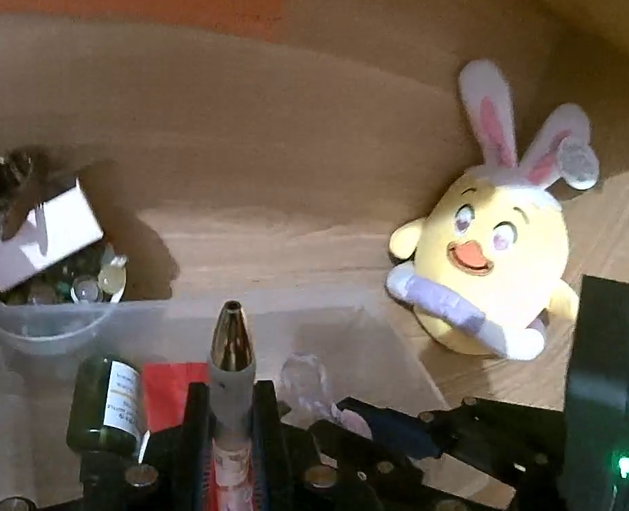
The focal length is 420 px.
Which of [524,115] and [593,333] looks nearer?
[593,333]

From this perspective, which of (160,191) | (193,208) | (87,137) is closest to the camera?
(87,137)

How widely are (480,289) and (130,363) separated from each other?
0.287m

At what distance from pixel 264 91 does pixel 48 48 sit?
0.501 ft

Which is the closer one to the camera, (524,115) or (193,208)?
(193,208)

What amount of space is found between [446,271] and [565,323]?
0.167 m

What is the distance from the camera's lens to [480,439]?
172 millimetres

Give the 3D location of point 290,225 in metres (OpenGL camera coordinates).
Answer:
(-0.022, 0.027, -0.383)

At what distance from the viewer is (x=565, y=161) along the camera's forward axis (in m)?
0.360

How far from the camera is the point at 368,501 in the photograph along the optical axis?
0.068m

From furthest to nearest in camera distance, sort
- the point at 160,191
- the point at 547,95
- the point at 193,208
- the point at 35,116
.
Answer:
the point at 547,95 > the point at 193,208 > the point at 160,191 > the point at 35,116

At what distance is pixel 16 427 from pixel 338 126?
0.319 metres

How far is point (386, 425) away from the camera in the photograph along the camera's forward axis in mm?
191

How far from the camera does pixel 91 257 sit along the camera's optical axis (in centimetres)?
24.6

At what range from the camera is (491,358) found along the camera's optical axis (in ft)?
1.410

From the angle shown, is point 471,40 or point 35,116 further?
point 471,40

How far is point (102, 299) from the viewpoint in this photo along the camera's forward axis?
0.240 metres

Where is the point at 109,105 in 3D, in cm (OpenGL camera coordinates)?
(-12.9, 10.2, -24.0)

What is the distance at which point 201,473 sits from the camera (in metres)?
0.076

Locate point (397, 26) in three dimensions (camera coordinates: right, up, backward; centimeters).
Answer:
(7.4, 18.2, -29.9)

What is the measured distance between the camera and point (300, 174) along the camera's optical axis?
13.82 inches

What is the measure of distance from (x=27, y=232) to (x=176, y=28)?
6.15 inches

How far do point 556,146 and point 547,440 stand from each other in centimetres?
31.1
